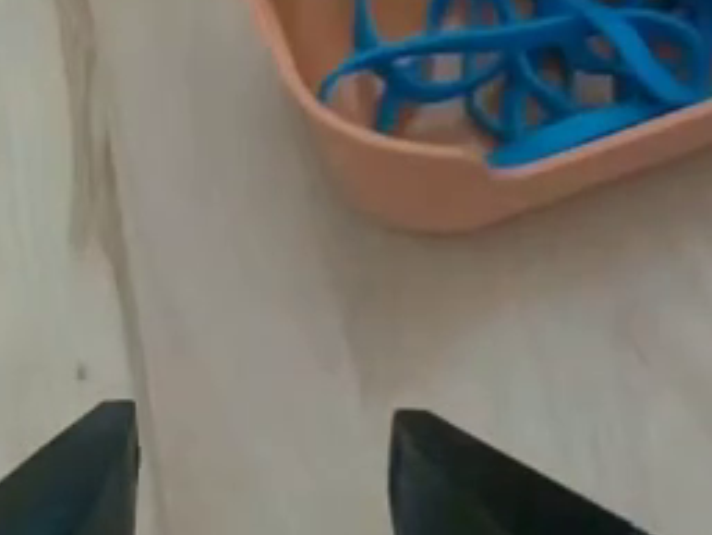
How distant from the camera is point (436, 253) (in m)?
0.21

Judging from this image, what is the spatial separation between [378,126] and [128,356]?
0.258 feet

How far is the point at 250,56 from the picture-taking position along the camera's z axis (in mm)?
231

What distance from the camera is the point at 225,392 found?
0.20 meters

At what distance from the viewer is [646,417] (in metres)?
0.19

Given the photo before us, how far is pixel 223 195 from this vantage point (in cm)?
21.7

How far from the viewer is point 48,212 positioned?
0.22 m

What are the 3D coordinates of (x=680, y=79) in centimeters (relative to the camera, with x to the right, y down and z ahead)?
(6.3, -3.7, 19.4)

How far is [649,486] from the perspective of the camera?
0.616 feet

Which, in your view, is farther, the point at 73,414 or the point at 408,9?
the point at 408,9

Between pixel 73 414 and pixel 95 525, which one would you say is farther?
pixel 73 414

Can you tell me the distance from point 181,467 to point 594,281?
9.7 cm

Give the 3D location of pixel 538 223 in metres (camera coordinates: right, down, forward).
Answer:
(0.039, -0.010, 0.209)

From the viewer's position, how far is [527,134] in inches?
7.79

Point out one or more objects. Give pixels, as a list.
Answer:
- orange basket (408, 142)

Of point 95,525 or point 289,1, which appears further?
point 289,1

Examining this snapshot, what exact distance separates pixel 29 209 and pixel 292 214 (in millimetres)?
68

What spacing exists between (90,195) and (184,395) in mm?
58
